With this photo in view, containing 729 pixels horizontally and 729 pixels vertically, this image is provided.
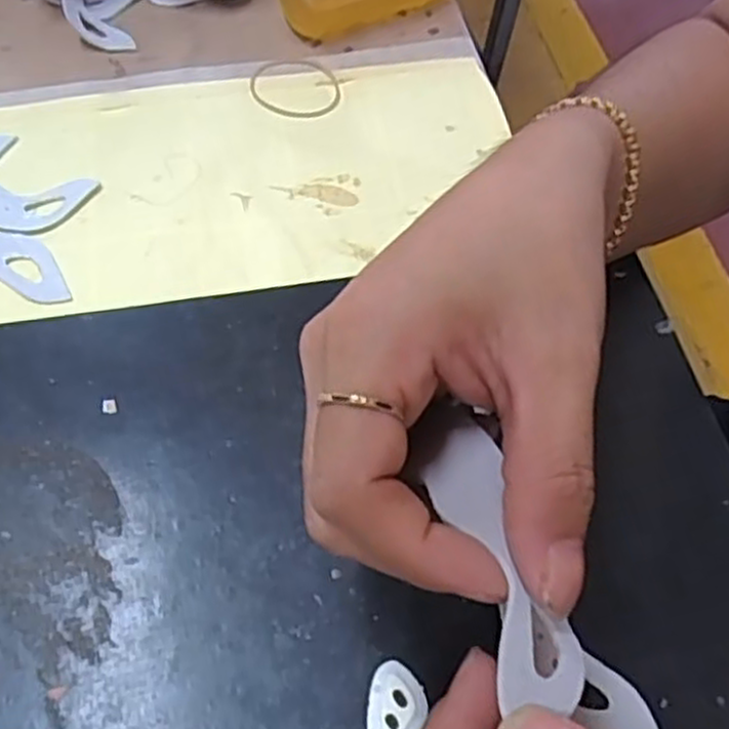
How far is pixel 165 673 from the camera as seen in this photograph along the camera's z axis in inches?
9.07

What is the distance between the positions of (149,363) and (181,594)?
0.09 metres

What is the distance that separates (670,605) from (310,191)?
0.757 ft

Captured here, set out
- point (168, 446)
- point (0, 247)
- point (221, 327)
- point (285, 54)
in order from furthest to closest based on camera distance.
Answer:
point (285, 54) > point (0, 247) > point (221, 327) > point (168, 446)

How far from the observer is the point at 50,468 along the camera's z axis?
26.0 centimetres

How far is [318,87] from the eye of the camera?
16.05 inches

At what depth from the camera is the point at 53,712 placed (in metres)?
0.22

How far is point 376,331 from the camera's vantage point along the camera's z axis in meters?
0.17

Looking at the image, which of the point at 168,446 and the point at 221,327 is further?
the point at 221,327

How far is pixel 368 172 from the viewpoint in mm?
378

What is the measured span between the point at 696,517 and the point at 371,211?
18.8 centimetres

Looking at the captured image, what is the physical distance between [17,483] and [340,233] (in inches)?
7.13

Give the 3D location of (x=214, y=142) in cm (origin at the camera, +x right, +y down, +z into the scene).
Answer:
(-7.4, -10.9, 38.1)

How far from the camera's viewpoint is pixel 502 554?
17.4 centimetres

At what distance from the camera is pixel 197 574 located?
0.812 ft

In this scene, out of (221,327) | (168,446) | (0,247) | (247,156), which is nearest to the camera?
(168,446)

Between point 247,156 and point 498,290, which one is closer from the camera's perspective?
point 498,290

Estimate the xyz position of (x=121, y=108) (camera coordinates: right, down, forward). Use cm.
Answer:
(-12.4, -13.0, 38.8)

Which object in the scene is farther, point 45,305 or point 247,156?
point 247,156

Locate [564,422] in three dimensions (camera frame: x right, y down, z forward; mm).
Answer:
(44, 13, 180)

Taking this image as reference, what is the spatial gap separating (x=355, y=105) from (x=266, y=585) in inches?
10.16

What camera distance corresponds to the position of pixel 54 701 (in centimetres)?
22.2

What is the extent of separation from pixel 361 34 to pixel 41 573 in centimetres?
32.9
